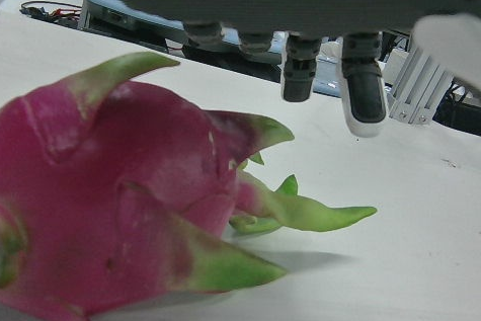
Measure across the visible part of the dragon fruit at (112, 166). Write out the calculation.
True span ~ 9.4 cm
Edge pixels: (64, 78), (179, 290)
Span in pixels = sqrt((179 - 64)**2 + (290 - 78)**2) = 241 px
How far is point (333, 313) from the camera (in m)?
0.270
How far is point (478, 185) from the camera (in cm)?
52.5
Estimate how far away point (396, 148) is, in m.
0.539
